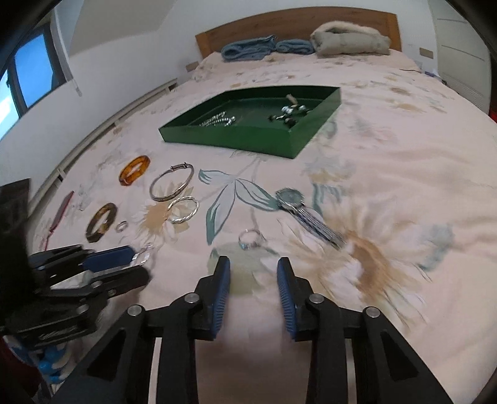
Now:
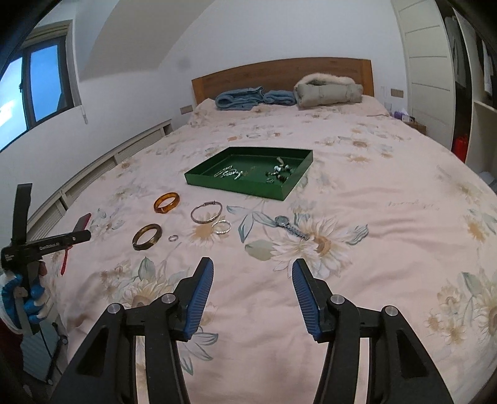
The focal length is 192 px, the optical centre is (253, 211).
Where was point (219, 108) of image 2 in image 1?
[226, 60]
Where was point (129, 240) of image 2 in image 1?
[86, 226]
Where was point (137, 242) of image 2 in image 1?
[92, 231]
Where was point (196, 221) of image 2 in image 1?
[154, 198]
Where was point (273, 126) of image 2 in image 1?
[287, 70]
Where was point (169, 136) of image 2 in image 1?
[170, 93]
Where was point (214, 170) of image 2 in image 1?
[201, 121]
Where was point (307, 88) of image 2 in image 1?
[326, 35]
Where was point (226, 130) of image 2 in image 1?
[232, 79]
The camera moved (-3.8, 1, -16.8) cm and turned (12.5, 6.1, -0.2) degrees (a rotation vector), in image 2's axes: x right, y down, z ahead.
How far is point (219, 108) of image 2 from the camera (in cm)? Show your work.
Match in image 1: (226, 60)
Lens distortion: too large to triangulate
Depth by eye ≈ 150.2 cm
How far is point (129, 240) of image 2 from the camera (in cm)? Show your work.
Match in image 1: (86, 226)
Lens distortion: too large to triangulate
Depth by eye ≈ 37.4 cm
